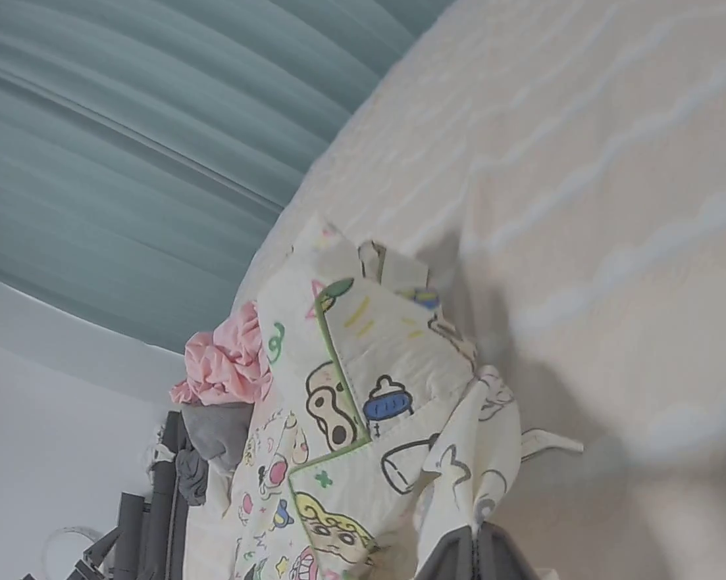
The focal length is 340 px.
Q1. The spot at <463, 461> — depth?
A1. approx. 94 millimetres

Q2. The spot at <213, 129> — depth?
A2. approx. 1461 millimetres

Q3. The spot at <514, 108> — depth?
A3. approx. 271 millimetres

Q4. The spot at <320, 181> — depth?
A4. approx. 946 millimetres

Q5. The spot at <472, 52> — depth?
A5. approx. 429 millimetres

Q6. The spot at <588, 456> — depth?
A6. approx. 107 millimetres

